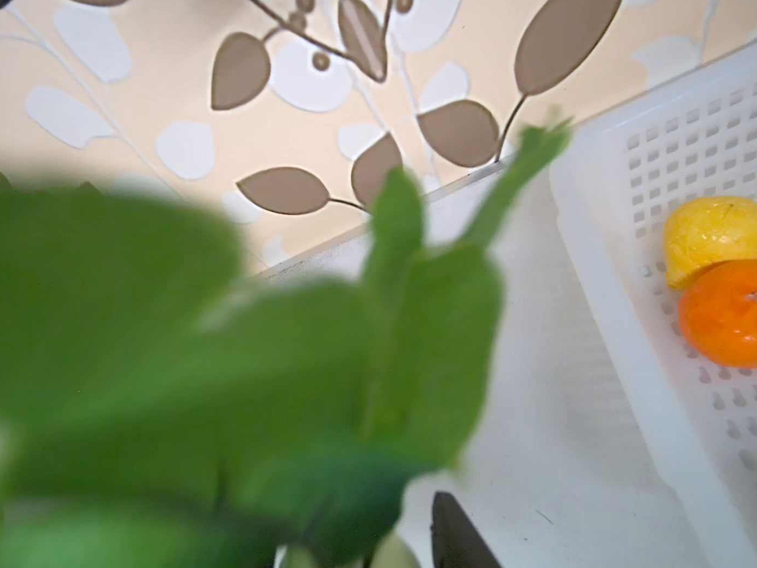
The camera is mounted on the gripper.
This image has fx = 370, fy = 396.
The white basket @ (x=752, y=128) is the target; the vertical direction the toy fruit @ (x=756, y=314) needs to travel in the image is up.
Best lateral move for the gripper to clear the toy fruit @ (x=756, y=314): left.
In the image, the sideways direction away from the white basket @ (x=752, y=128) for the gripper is left.
